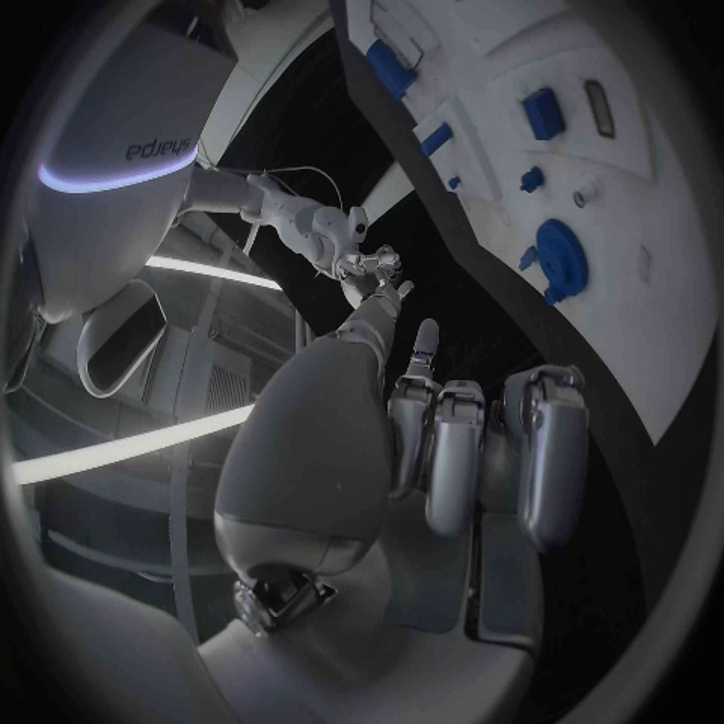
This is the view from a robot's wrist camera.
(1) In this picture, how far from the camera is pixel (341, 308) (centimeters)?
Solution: Roughly 165.4 cm.
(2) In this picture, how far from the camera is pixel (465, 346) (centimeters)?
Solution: Roughly 124.9 cm.
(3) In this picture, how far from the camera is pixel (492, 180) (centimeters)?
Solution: Roughly 16.3 cm.
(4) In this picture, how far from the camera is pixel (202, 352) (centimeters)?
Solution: Roughly 204.4 cm.
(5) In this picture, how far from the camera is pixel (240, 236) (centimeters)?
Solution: Roughly 140.9 cm.
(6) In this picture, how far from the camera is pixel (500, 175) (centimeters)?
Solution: Roughly 15.1 cm.
